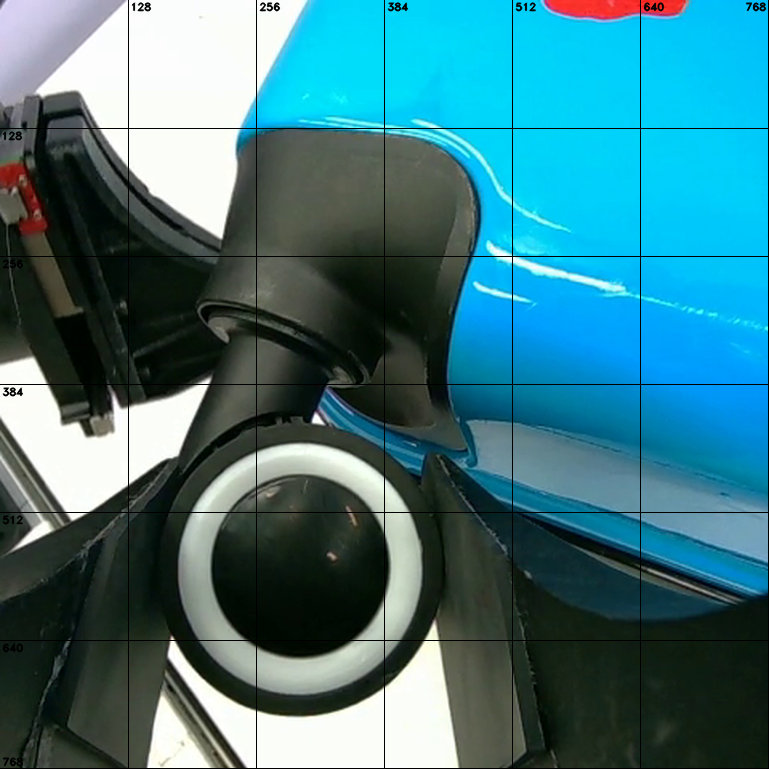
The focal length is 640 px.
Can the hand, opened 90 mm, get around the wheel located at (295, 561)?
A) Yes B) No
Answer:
A
